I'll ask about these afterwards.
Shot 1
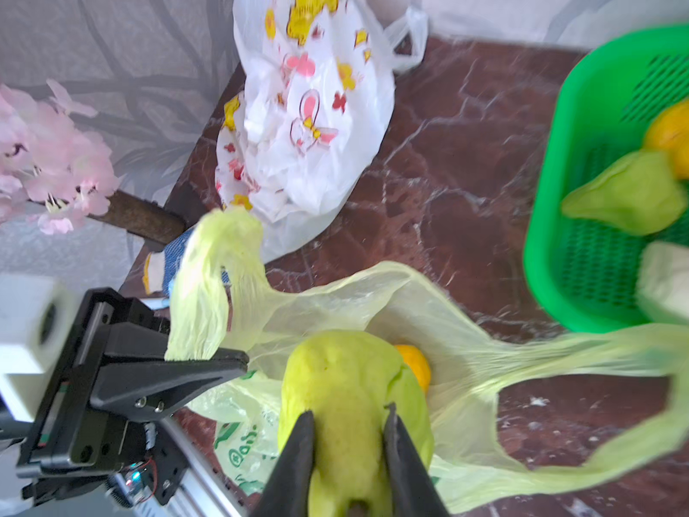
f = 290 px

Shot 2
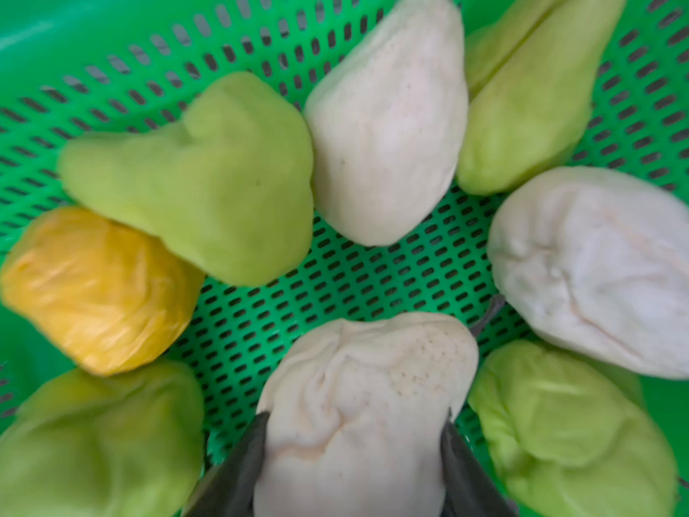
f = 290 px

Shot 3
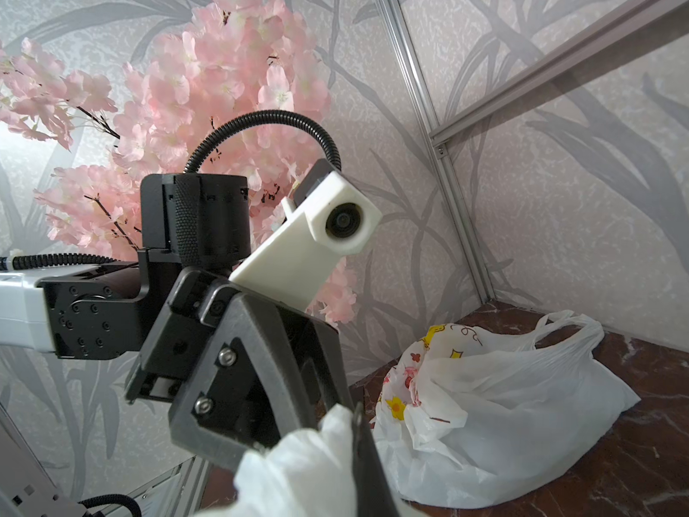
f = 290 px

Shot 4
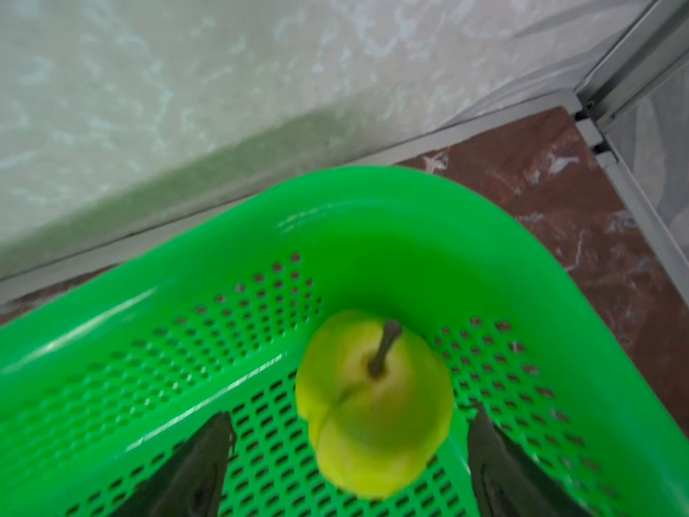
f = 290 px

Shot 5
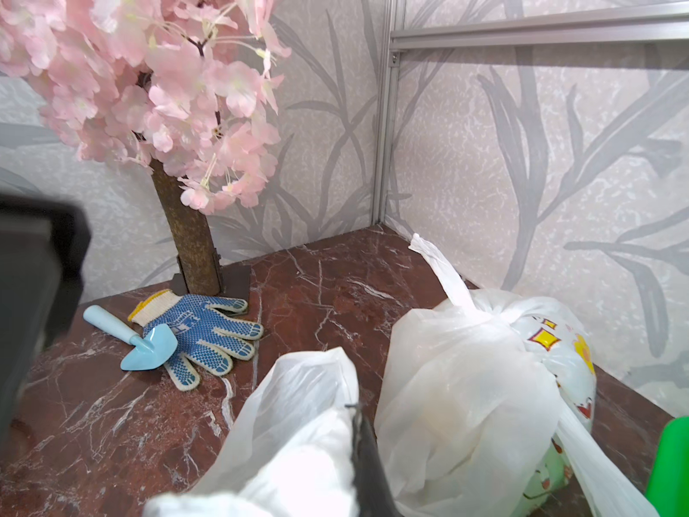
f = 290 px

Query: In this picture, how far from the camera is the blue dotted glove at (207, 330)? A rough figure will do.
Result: Approximately 18 inches.
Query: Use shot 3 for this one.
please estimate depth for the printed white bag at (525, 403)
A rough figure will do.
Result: Approximately 14 inches.
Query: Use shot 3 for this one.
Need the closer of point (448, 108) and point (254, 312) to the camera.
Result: Point (254, 312).
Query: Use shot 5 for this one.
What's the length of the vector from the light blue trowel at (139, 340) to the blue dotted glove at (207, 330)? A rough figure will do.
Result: Approximately 4 inches.
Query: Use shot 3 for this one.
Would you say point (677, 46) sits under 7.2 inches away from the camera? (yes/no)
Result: No.
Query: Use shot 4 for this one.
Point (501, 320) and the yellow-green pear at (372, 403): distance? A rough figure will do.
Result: Approximately 2 inches.
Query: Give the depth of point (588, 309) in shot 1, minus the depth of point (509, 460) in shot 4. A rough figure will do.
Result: 9 inches.
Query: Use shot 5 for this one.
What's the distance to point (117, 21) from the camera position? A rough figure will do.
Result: Approximately 9 inches.
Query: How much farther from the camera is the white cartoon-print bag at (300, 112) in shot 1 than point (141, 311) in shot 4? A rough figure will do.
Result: 10 inches.
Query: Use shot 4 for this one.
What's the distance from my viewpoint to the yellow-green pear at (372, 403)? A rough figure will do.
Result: Approximately 4 inches.
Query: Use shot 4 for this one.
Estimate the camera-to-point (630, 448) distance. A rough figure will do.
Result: Approximately 3 inches.
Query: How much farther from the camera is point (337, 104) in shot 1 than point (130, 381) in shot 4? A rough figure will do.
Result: 8 inches.
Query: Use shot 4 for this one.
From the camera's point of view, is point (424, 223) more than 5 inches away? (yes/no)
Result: No.
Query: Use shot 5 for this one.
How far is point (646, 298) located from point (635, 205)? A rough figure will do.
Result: Approximately 5 inches.
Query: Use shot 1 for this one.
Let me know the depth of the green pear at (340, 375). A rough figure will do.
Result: Approximately 4 inches.
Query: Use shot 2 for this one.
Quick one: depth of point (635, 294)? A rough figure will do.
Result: Approximately 4 inches.
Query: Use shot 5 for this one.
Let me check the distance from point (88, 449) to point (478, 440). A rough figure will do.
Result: Approximately 16 inches.
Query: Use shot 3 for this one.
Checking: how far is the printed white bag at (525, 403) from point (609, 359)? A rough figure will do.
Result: Approximately 6 inches.
